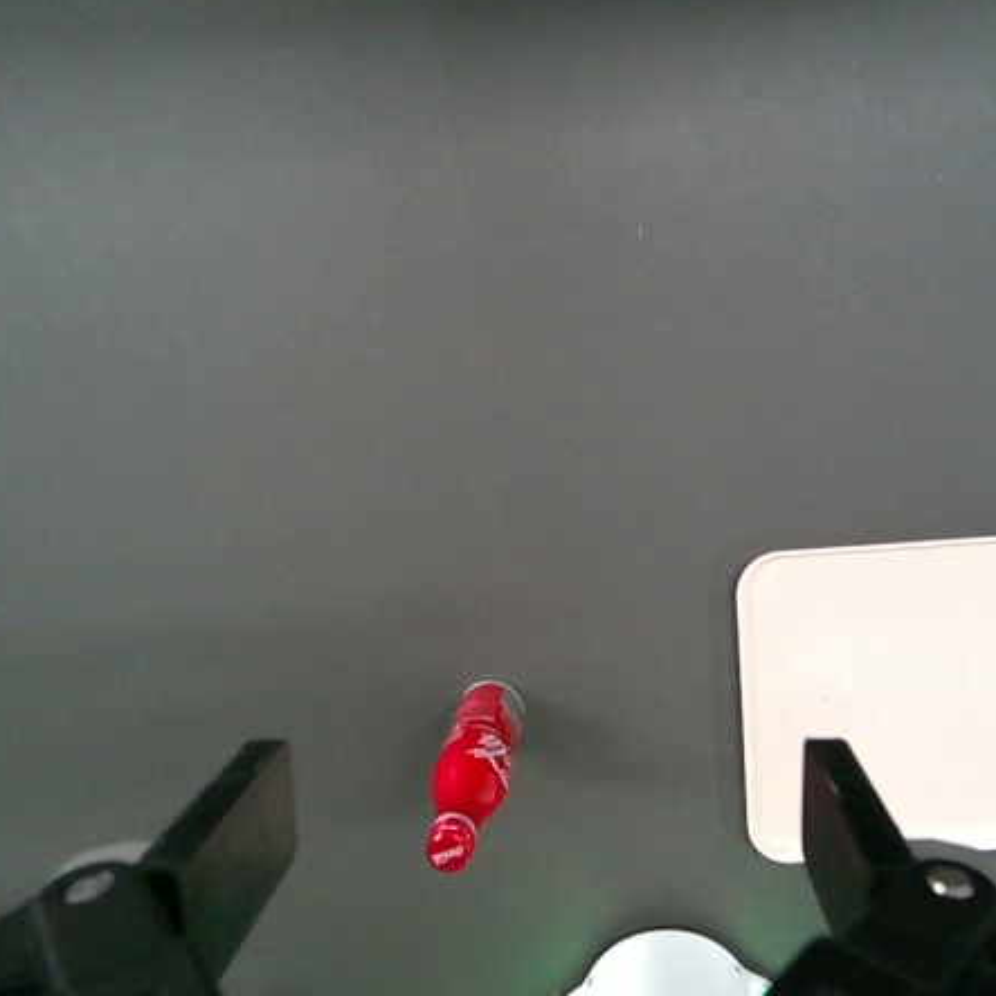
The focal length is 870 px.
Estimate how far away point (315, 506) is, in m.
0.663
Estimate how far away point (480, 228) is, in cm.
62.8
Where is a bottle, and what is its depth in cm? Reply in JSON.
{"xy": [473, 776], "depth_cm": 56.9}
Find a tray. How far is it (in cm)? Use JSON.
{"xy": [988, 691], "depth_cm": 68.8}
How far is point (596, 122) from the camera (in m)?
0.615
